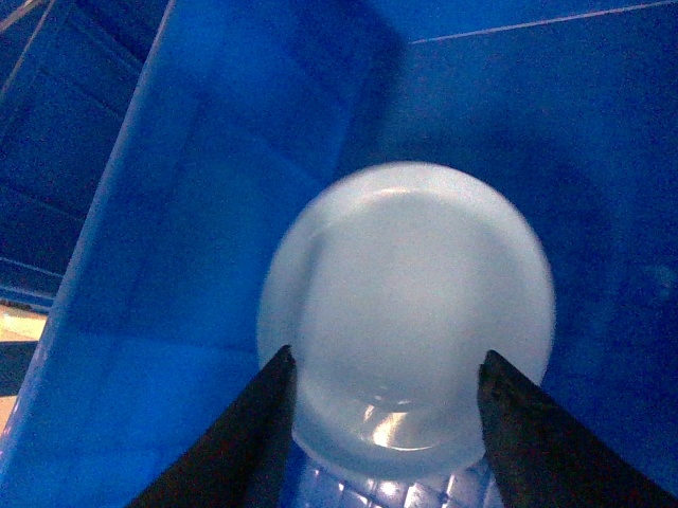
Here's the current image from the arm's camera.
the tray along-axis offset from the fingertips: 15 centimeters
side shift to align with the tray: 3 centimeters to the right
